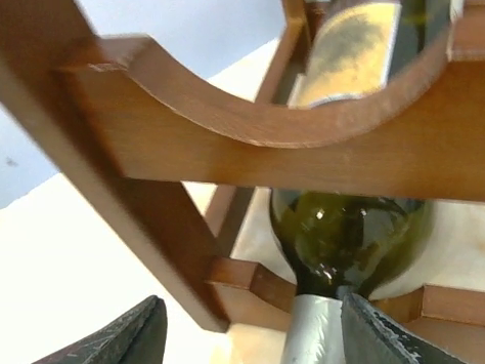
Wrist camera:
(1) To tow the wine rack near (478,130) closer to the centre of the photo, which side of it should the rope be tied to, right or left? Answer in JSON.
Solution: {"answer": "left"}
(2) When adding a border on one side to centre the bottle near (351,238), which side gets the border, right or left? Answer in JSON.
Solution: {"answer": "right"}
